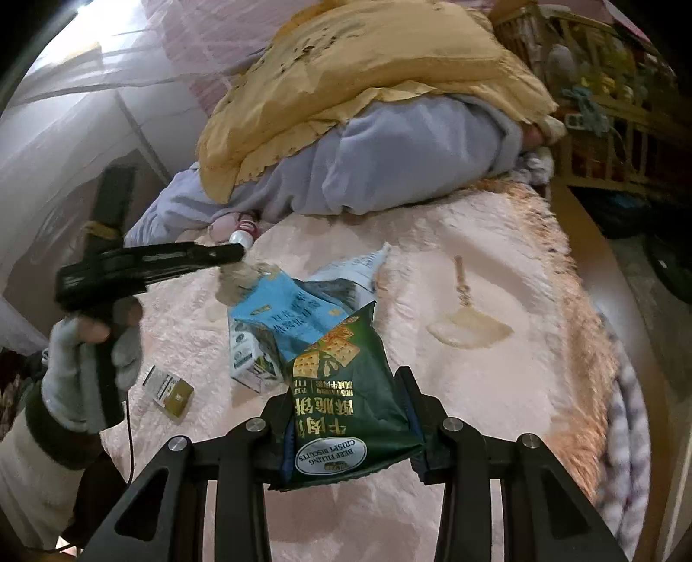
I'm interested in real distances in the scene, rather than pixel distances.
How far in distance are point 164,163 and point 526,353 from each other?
242.3 cm

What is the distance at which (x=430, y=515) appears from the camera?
121 mm

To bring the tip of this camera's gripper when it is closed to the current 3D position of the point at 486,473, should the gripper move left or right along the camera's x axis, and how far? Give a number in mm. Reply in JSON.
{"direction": "right", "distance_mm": 35}

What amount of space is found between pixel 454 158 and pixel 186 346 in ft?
1.575

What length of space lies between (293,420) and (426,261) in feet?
0.763

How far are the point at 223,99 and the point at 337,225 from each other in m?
0.467

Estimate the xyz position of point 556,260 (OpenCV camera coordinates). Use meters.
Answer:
(0.188, -0.042, 0.185)

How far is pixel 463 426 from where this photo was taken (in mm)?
74

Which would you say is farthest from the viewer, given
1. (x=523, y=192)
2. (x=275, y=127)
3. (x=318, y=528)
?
(x=275, y=127)

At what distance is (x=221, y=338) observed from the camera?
368 millimetres

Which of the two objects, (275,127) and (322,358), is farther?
(275,127)

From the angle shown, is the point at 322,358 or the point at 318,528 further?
the point at 318,528

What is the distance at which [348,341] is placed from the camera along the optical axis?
0.353ft

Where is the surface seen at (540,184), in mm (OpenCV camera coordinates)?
(249, -158, 253)

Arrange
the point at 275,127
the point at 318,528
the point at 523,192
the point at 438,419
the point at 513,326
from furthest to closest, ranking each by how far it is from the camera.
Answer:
the point at 275,127
the point at 523,192
the point at 513,326
the point at 318,528
the point at 438,419

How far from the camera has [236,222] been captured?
0.516 m

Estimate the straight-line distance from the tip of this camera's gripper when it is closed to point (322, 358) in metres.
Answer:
0.035

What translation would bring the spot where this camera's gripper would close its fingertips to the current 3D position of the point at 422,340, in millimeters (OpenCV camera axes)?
(63, -7, 93)

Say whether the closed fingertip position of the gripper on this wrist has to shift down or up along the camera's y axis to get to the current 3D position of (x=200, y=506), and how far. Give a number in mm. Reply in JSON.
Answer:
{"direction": "down", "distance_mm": 25}

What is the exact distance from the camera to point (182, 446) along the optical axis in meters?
0.062

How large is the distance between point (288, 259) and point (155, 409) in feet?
1.086

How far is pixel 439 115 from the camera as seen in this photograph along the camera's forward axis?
0.237m

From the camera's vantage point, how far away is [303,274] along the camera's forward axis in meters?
0.376

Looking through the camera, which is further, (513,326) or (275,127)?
(275,127)

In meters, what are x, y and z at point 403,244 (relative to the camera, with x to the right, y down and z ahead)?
(0.065, -0.073, 0.306)

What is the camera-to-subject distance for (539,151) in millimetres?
273
